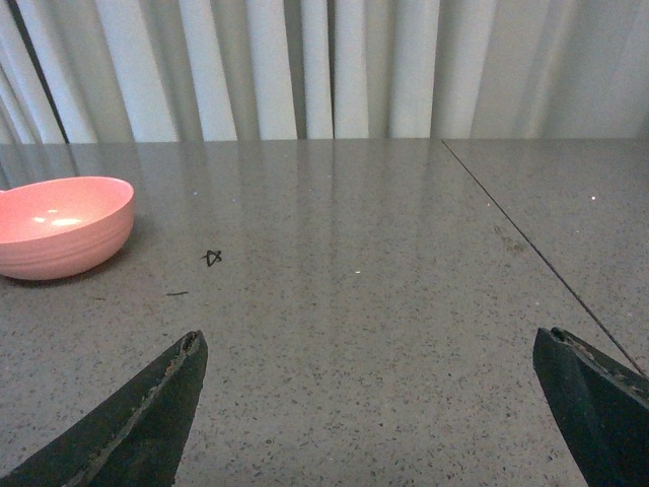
### Is pixel <79, 126> less than 100cm away from where the picture was taken? Reply YES or NO.
YES

### How much distance lies between pixel <348, 152> and pixel <597, 371>, point to point (cm)? A rough figure will do.
about 59cm

### How far is pixel <348, 152> from where the picture was taken (cm)? A rough figure will do.
about 64cm

### What distance is there between pixel <270, 79> and pixel <403, 339> (cm)? A rough figure will do.
about 54cm

### Depth estimate for pixel <368, 216>, please. Measure in cm. A rough figure will do.
about 44cm

### I'm trying to figure out if pixel <597, 371> or pixel <270, 79> is closer to the camera. Which?
pixel <597, 371>

### How far from the camera would you say pixel <403, 339> is (cm)? A rough figure will do.
about 27cm

